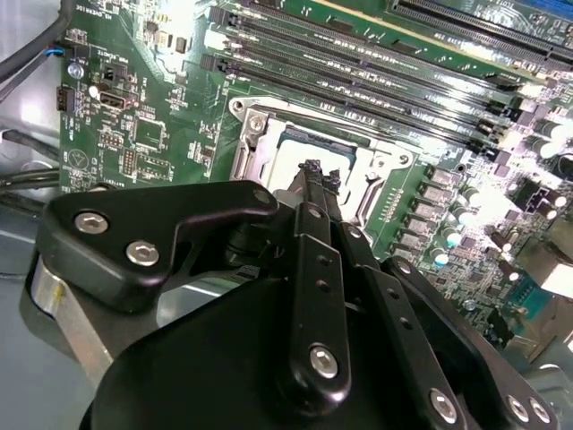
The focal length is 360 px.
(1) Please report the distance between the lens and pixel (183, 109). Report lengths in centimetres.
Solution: About 19.2 cm from the camera.
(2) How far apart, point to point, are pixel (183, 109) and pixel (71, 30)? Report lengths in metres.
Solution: About 0.067 m.
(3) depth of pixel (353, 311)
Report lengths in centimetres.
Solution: It's roughly 9.1 cm from the lens.
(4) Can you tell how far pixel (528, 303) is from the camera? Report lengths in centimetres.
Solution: The camera is 21.9 cm from pixel (528, 303).
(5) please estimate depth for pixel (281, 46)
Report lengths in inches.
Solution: It's 6.7 in away.
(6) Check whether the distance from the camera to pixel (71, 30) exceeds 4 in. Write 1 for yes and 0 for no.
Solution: 1
